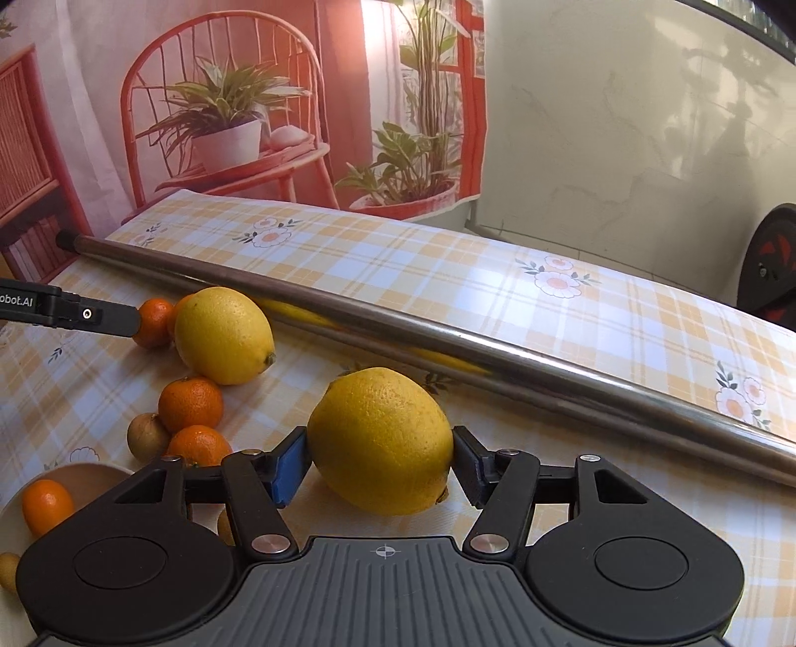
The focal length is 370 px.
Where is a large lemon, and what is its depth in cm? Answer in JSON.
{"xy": [381, 433], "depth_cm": 11.3}
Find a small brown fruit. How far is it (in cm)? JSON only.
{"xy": [147, 438], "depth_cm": 16.4}
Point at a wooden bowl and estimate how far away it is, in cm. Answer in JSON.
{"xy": [100, 478], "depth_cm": 14.5}
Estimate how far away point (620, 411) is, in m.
0.157
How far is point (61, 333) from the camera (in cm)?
27.4
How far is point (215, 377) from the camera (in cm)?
19.1
